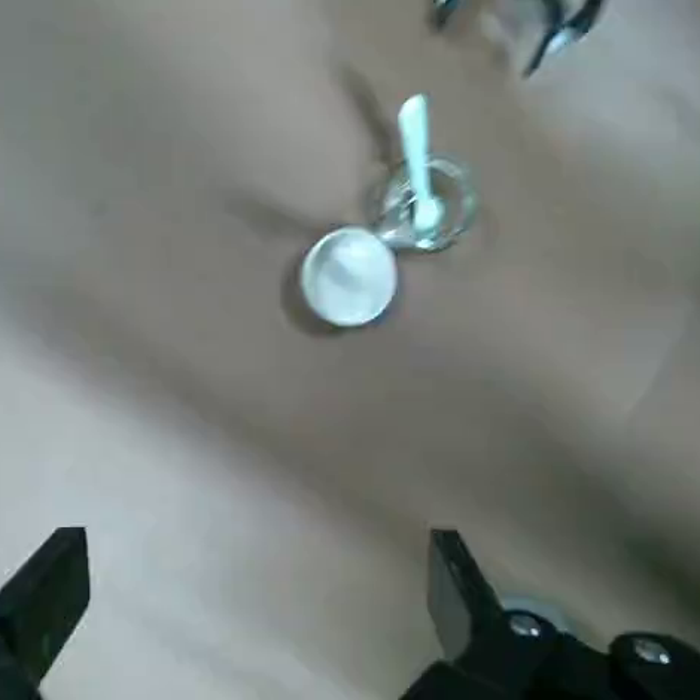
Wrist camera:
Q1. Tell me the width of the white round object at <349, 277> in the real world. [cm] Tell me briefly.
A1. Looks like 9.0 centimeters.

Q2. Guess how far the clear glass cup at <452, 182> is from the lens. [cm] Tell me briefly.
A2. 54.4 centimeters from the camera.

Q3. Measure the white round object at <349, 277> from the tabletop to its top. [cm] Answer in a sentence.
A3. Its top is 1.6 centimeters up.

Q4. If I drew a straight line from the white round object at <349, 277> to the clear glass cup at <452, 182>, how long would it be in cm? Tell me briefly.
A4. Best guess: 14.0 centimeters.

